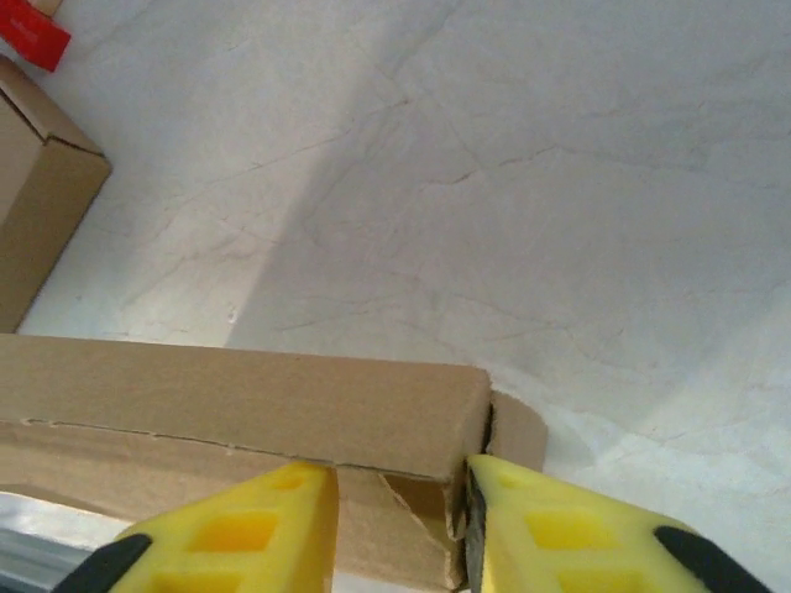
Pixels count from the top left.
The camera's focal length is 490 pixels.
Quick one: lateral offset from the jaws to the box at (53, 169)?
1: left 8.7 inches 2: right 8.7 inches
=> 1
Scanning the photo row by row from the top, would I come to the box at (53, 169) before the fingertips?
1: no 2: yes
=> 2
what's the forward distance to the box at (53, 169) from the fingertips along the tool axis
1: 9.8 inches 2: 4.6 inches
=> 1
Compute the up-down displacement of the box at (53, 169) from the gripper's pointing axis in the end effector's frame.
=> Up 0.4 inches
